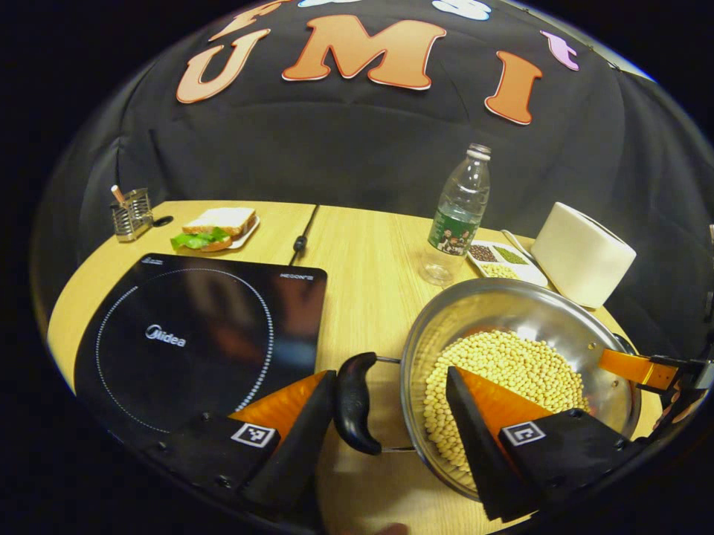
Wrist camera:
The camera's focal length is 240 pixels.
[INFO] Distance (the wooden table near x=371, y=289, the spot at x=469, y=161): 0.22m
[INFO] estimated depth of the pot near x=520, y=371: 0.19m
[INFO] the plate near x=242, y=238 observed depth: 0.37m
